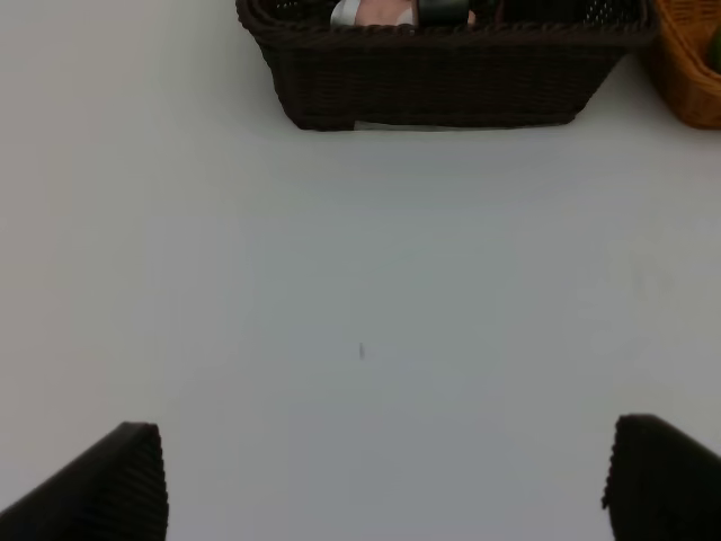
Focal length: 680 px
> how far is the hand from the dark basket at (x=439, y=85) at the finger tips
Give it in inches. Answer in JSON.
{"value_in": 17.0}
